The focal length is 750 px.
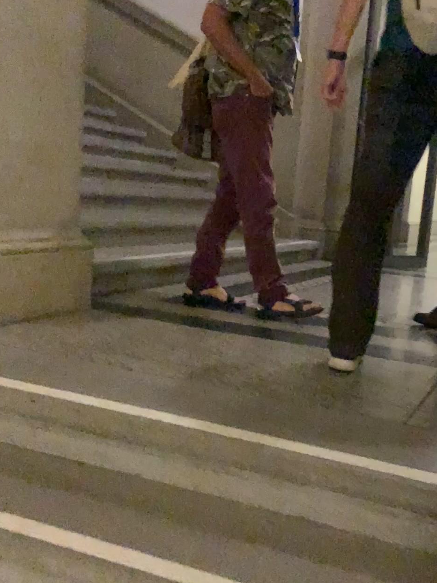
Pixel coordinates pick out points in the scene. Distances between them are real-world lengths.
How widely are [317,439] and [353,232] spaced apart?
0.89 meters

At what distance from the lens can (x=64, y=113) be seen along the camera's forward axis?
9.18 ft

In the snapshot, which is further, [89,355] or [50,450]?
[89,355]

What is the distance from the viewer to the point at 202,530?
1.48m

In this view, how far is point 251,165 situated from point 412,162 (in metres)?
0.91

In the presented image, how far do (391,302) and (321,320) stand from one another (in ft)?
1.43

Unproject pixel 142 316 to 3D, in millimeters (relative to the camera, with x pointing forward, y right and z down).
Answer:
(2839, -284, 95)

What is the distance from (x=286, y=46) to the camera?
3034 millimetres

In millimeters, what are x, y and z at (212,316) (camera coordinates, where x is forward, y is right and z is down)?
(2957, -22, 99)

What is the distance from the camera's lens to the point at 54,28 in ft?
8.72

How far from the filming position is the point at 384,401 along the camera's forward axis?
1942 millimetres

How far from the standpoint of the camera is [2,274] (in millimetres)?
2518

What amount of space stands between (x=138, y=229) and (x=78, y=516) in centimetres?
278

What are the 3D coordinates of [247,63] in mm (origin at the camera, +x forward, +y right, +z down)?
(2988, 117, -908)

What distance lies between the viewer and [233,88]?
3010 millimetres

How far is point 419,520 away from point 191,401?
612 millimetres

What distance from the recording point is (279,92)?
308 centimetres

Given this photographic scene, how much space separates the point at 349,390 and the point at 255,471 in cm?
53

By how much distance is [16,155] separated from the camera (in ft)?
8.41
